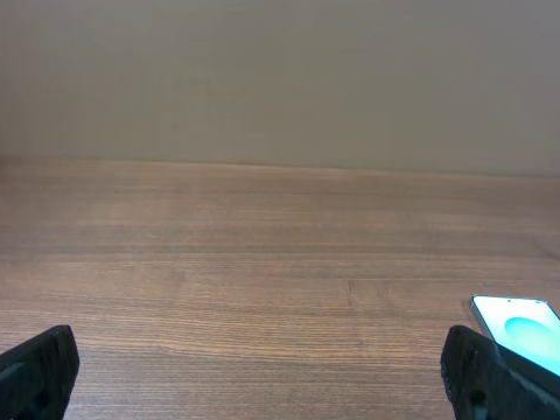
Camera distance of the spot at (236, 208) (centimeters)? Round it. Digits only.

51

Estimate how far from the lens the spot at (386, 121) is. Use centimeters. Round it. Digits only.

61

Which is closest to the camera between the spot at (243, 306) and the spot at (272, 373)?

spot at (272, 373)

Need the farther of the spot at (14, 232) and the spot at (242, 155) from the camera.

spot at (242, 155)

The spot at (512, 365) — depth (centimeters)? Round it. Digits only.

7

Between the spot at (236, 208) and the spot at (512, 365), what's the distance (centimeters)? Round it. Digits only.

45

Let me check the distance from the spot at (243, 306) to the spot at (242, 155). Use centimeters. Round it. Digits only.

34

